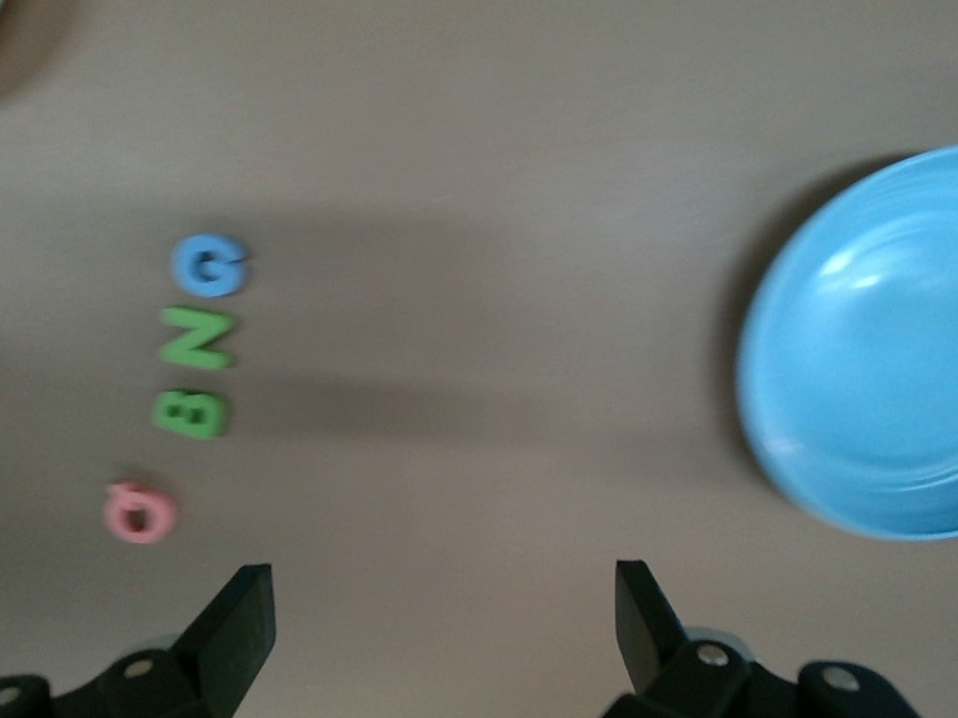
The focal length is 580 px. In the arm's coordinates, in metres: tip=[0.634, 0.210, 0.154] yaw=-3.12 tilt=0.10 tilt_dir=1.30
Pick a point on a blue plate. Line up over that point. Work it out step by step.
Blue plate: pixel (870, 359)
Spot straight below the gripper: (468, 411)
Gap right in the picture ≈ 0.212 m
Gap up in the picture ≈ 0.027 m
Picture right, in the arm's axes = (cos(yaw), sin(yaw)) = (cos(-3.12), sin(-3.12)) = (-1.000, -0.022)
Picture up, in the arm's axes = (-sin(yaw), cos(yaw)) = (0.022, -1.000)
Move = gap right × picture right + gap up × picture up = 0.212 × (-1.000, -0.022) + 0.027 × (0.022, -1.000) = (-0.211, -0.032) m
Goal = tip + move = (0.634, 0.210) + (-0.211, -0.032) = (0.423, 0.178) m
Length of the move = √((-0.211)² + (-0.032)²) = 0.213 m
Lined up to begin with (within 0.02 m)? 0.213 ≥ 0.02, so no
